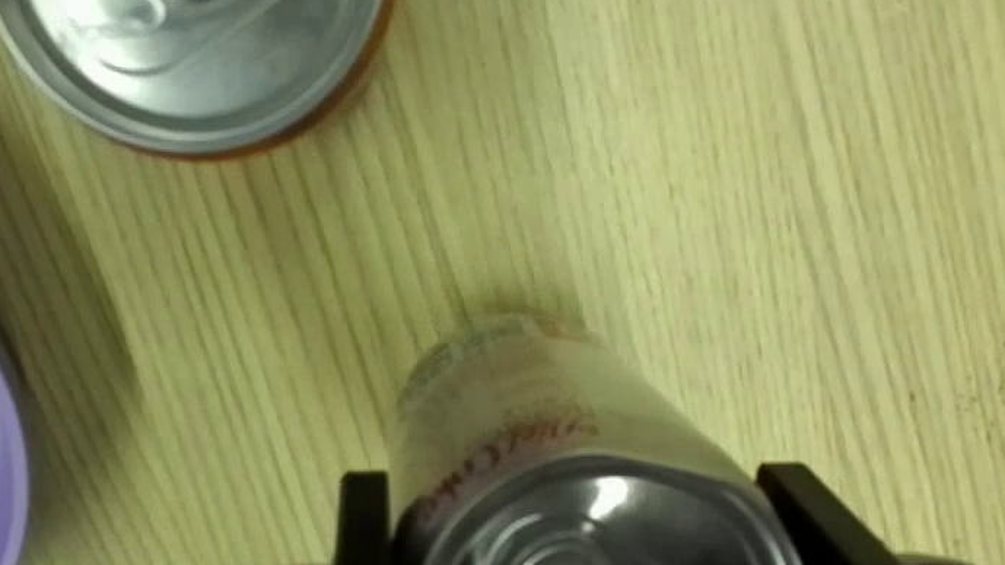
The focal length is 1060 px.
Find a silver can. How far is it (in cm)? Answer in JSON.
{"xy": [191, 10], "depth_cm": 14.1}
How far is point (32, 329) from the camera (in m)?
0.257
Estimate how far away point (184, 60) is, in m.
0.143
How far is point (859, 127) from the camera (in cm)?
24.6
